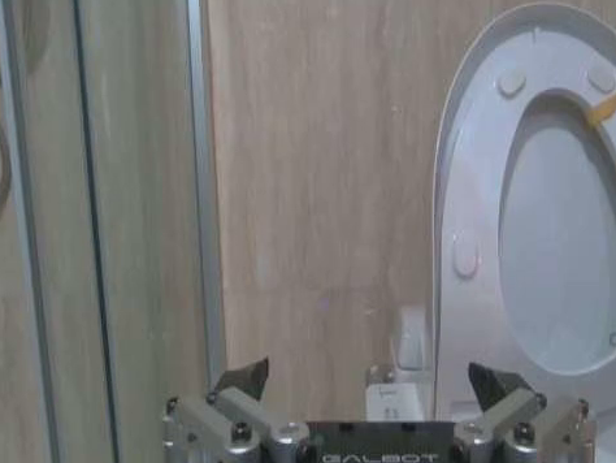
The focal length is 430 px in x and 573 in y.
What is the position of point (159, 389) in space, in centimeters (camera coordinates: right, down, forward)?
(-26.5, 21.5, 78.9)

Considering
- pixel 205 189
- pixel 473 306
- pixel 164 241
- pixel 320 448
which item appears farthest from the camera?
pixel 205 189

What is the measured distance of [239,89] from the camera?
0.913 m

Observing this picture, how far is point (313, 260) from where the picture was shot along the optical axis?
0.923 m

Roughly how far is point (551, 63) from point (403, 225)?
15.48 inches

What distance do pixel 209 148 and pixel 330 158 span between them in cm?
25.2

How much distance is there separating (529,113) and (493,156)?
0.273 feet

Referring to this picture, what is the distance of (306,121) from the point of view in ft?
2.946

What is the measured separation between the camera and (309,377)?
94.6cm

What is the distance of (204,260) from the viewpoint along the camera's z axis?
2.986 feet

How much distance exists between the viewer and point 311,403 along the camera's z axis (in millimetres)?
950

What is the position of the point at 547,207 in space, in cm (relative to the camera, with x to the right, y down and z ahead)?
(36.0, -2.7, 59.7)

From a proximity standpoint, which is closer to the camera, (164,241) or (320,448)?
(320,448)

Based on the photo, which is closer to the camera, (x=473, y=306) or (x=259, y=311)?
(x=473, y=306)

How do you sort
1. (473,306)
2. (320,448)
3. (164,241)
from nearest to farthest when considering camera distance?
(320,448), (473,306), (164,241)

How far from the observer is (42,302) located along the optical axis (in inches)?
21.66

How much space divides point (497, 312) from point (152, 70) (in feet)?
2.079

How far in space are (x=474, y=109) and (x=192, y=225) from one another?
0.582 metres

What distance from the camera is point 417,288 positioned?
906 millimetres

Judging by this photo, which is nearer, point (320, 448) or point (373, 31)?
point (320, 448)

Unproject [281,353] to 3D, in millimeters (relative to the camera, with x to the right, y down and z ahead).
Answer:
(-56, 205, 948)

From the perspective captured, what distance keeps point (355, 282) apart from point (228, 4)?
0.515m

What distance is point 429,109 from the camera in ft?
2.837
